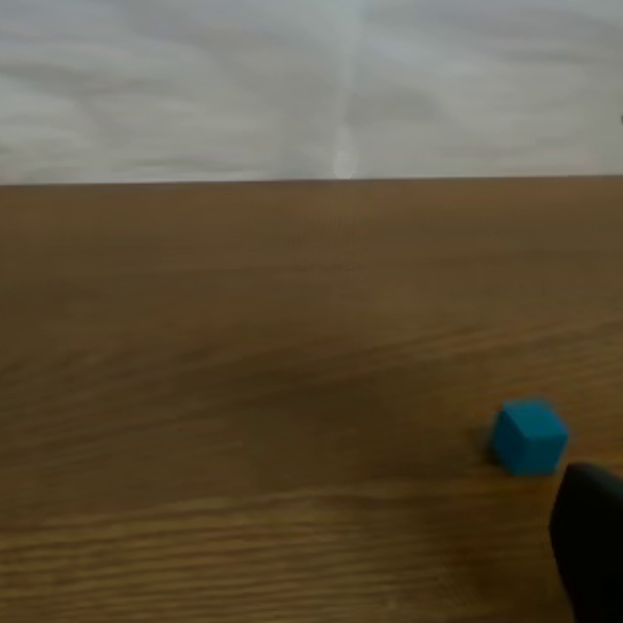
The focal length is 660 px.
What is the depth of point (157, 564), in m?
0.284
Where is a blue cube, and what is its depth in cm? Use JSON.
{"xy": [528, 438], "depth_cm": 33.1}
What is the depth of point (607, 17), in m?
0.646
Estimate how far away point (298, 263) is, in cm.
52.4
